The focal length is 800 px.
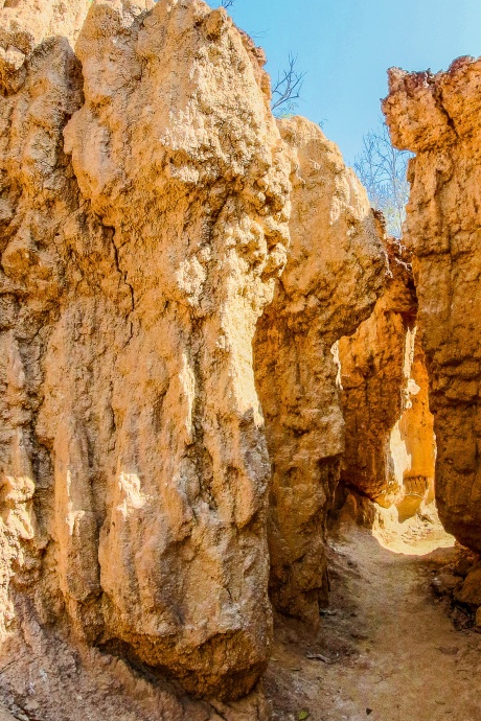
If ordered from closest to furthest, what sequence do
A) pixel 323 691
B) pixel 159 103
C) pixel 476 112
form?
pixel 159 103
pixel 323 691
pixel 476 112

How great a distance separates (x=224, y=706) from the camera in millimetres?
5883

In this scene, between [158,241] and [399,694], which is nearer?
[158,241]

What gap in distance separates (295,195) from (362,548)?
5.22 meters

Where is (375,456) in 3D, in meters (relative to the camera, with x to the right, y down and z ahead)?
(1.99, 1.37, 11.78)

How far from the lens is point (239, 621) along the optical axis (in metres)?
5.58

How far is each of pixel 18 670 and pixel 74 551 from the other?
2.38 feet

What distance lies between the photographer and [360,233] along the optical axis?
7.99 meters

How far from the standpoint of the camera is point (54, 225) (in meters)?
5.67

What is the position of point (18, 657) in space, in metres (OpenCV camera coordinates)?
(-1.32, 1.76, 5.22)

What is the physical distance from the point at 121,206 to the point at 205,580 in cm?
260

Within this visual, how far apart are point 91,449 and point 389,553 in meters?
6.51

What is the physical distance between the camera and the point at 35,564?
5464 millimetres

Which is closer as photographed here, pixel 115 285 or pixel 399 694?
pixel 115 285

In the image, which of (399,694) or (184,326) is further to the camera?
(399,694)

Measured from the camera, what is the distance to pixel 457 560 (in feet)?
33.1

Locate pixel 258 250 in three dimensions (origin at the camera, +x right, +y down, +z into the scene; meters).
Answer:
(0.14, -0.85, 6.03)

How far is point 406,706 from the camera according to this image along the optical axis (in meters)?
6.73

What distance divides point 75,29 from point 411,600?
6.79 m

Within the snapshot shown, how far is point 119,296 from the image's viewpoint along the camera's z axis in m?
5.85

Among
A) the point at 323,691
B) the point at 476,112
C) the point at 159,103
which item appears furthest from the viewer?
the point at 476,112

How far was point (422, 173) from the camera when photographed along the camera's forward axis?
9.17m

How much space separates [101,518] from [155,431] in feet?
2.17
